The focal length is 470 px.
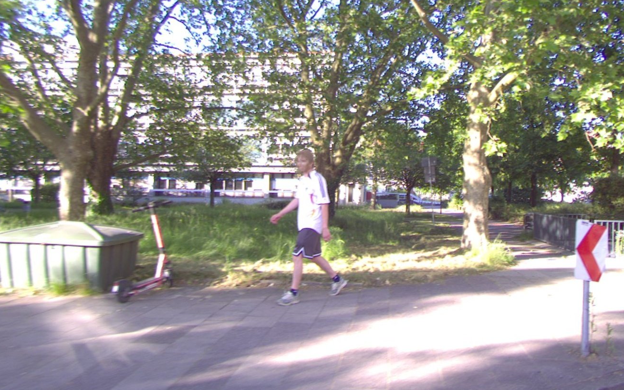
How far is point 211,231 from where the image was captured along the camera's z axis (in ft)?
35.8

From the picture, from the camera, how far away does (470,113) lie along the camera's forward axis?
10332 millimetres

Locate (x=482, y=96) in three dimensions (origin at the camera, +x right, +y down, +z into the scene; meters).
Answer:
(3.76, -2.10, 10.19)

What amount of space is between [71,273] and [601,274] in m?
8.54

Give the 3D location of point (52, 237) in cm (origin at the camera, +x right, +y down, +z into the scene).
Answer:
(-343, 55, 654)

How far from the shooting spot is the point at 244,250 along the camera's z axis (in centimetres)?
958

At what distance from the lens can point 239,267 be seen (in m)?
7.34

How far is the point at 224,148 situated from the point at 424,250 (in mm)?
14652

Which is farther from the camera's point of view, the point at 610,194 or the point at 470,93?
the point at 610,194

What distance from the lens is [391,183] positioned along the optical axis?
1390 inches

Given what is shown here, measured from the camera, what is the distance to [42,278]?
659 cm

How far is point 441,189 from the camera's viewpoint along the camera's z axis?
114 ft

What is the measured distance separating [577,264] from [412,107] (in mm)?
14125

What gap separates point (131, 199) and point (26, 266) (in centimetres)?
4775

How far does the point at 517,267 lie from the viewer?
879 centimetres

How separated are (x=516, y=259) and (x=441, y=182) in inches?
979

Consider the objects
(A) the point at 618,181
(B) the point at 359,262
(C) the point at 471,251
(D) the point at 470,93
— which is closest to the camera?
(B) the point at 359,262

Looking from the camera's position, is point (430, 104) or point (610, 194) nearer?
point (610, 194)

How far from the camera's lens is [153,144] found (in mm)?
30400

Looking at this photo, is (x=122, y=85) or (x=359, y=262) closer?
(x=359, y=262)

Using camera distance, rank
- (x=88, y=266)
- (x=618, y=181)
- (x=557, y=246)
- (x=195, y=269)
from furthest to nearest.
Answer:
(x=618, y=181)
(x=557, y=246)
(x=195, y=269)
(x=88, y=266)

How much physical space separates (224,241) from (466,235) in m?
5.26

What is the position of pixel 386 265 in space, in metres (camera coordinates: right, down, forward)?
(1.34, 1.20, 8.33)
